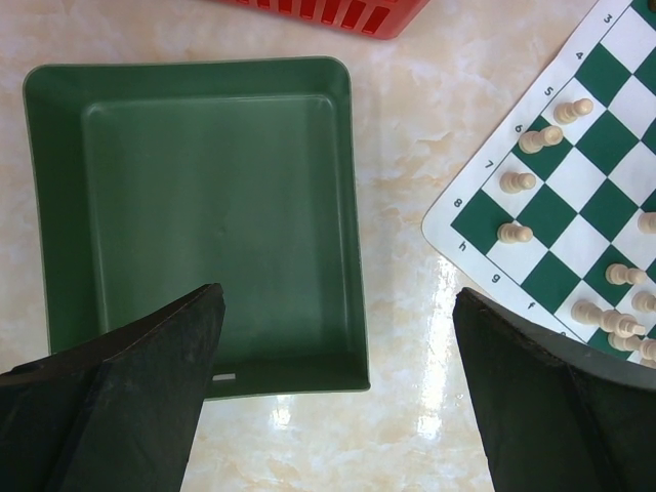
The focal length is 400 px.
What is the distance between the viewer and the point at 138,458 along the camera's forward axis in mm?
89

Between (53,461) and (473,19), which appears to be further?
(473,19)

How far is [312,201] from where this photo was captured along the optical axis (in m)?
0.293

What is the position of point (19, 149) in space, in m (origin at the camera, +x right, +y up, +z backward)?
(-0.217, 0.068, -0.274)

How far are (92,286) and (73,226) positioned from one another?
1.79 inches

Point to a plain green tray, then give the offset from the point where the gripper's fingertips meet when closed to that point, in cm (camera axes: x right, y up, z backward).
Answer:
(205, 204), offset (-9.2, 4.9, -13.7)

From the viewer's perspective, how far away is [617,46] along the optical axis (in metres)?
0.307

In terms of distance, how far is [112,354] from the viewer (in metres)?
0.084

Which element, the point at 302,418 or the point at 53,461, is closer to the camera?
the point at 53,461

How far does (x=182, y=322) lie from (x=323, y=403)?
0.215 metres

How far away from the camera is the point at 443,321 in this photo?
12.08 inches

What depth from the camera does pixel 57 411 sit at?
64mm

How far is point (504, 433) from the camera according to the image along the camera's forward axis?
0.339 ft

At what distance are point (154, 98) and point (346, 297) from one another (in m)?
0.196

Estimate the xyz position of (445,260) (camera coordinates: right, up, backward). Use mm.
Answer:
(85, -11, -304)

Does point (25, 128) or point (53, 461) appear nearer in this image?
point (53, 461)

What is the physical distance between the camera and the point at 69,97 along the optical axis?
0.827ft

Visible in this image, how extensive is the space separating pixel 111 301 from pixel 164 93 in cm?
15.0
